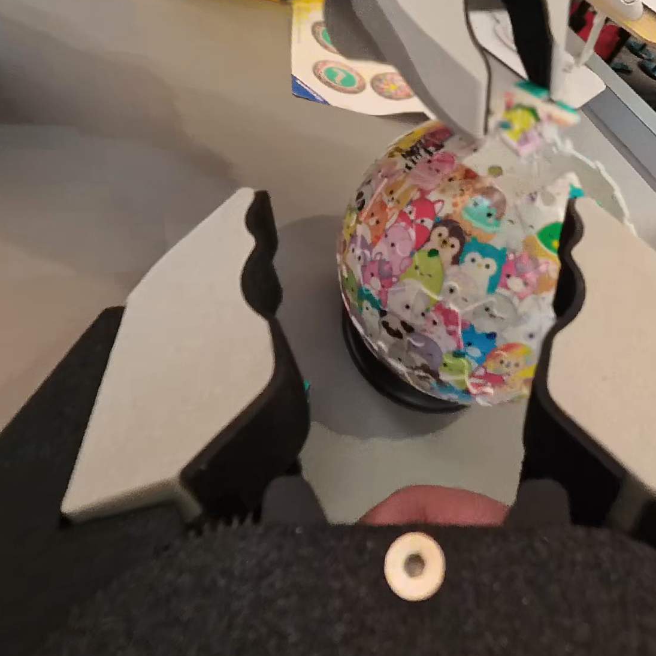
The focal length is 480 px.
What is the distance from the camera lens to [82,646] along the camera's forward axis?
55mm

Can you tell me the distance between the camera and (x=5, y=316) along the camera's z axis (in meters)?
0.22

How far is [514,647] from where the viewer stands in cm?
4.8

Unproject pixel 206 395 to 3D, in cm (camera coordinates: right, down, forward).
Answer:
(-1.6, 0.9, 7.8)

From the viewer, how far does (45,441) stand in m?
0.08

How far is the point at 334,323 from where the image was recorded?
0.26 m

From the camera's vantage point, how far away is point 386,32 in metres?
0.12

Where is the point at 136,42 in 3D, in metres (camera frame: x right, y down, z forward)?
(-0.128, -0.196, 0.328)

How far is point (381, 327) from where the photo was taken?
0.18m

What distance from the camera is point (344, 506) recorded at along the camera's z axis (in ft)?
0.70

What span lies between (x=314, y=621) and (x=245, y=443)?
2.6cm

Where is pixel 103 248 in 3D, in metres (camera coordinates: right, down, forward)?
(-0.100, -0.040, 0.246)

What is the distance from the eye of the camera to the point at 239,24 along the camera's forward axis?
0.38 m
